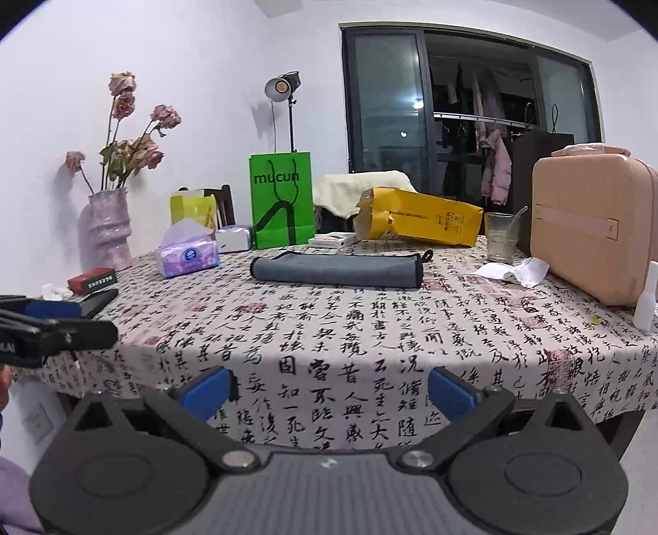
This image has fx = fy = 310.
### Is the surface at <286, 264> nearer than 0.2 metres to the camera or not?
Nope

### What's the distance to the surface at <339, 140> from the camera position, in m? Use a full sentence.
The surface at <339, 140> has a depth from the camera of 2.05 metres.

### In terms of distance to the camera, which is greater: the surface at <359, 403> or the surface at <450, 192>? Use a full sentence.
Of the surface at <359, 403> and the surface at <450, 192>, the more remote from the camera is the surface at <450, 192>.

